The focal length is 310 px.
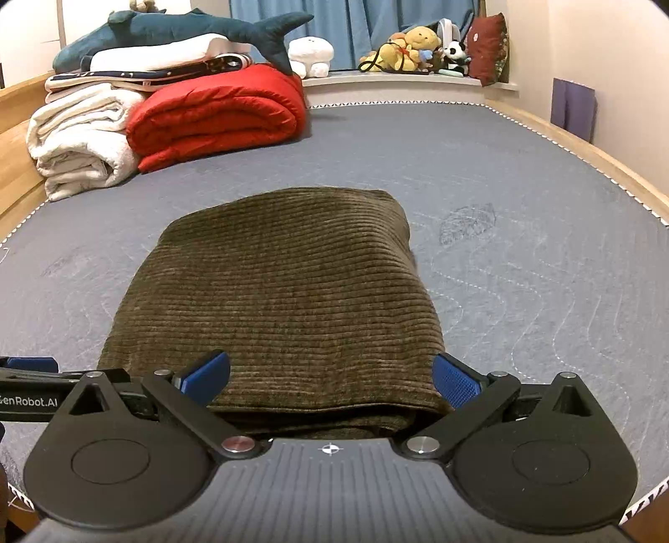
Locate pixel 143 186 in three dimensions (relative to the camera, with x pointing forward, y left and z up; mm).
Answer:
(795, 588, 295)

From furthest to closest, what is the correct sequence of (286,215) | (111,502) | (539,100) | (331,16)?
(331,16), (539,100), (286,215), (111,502)

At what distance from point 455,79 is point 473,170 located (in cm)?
94.1

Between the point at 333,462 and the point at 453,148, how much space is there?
0.835 meters

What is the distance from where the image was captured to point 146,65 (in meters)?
0.745

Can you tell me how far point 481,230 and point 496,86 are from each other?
1.273 metres

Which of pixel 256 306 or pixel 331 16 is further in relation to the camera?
pixel 331 16

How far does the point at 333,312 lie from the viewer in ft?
0.837

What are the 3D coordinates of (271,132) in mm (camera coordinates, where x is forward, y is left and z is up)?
(862, 197, 457)

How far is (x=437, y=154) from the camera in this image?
69.6 centimetres

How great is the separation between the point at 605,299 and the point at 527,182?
0.355 metres

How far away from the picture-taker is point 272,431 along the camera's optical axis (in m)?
0.187

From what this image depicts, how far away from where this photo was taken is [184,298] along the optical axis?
279mm

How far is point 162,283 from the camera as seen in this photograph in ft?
0.965

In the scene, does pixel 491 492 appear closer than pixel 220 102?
Yes

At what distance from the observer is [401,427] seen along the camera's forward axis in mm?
181

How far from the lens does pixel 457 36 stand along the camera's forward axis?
1283 mm
